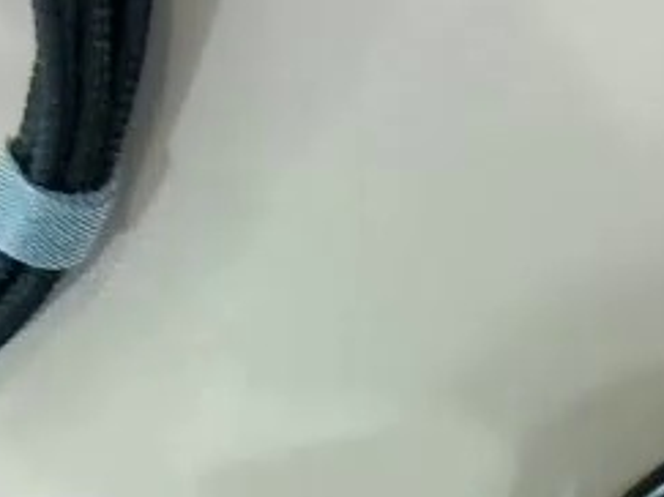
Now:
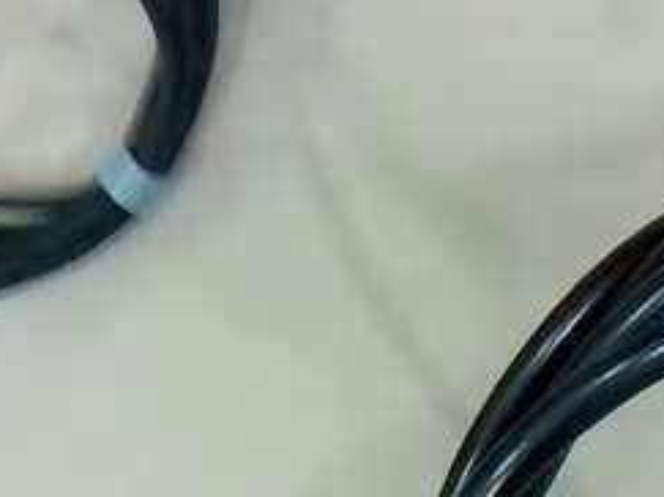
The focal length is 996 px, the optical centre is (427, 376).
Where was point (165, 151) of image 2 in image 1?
[75, 157]
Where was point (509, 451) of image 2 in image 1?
moved
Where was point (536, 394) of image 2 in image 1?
moved
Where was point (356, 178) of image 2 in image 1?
[464, 174]
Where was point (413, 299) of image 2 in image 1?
[594, 401]
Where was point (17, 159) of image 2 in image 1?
out of view
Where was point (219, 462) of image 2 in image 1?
out of view
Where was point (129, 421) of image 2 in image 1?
out of view
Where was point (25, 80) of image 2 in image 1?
out of view
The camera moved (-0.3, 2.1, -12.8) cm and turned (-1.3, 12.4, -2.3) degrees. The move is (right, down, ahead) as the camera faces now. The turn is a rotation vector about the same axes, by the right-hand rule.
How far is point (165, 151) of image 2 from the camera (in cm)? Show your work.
Match in image 1: (75, 157)
Lens distortion: too large to triangulate
Depth ≈ 23.2 cm
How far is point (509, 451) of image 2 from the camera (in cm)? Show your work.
Match in image 1: it moved, so can't triangulate
Depth ≈ 13.1 cm
